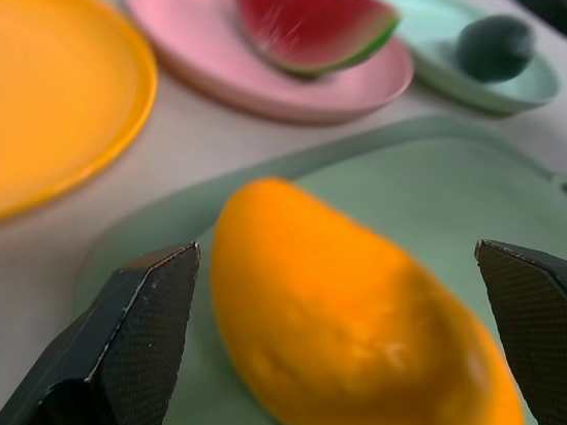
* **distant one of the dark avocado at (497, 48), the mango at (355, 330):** the dark avocado
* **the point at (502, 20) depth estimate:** 329 millimeters
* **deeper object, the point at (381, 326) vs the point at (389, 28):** the point at (389, 28)
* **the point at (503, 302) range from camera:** 88 millimeters
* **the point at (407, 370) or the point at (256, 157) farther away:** the point at (256, 157)
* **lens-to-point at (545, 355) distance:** 72 millimeters
